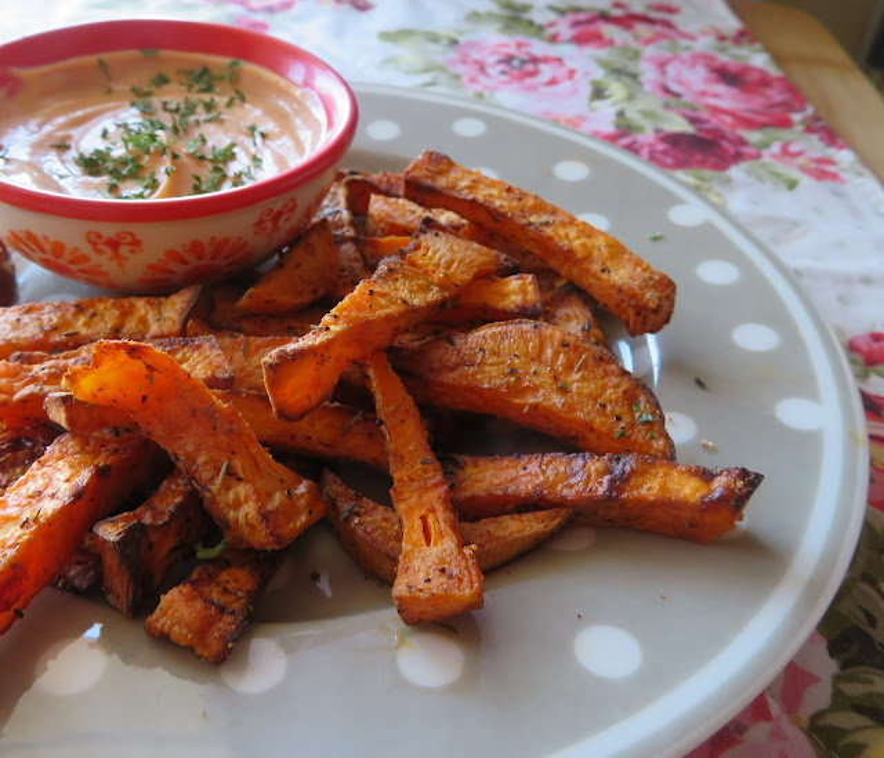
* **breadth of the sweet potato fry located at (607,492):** 1.6 cm.
